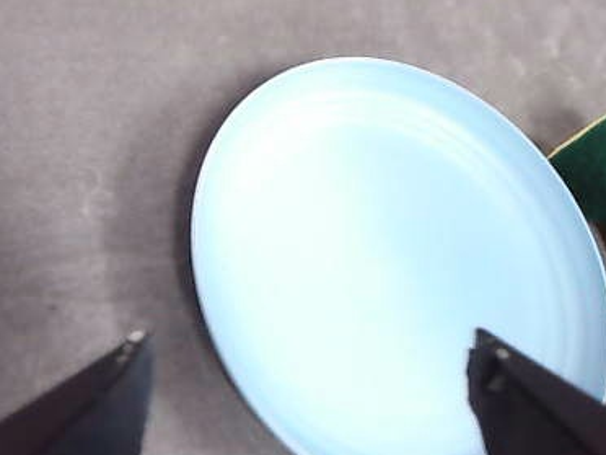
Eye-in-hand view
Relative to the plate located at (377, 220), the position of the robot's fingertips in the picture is lower.
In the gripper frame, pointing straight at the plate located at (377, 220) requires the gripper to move down.
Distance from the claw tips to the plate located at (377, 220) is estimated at 0.212 m.
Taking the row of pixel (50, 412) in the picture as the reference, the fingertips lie above it.
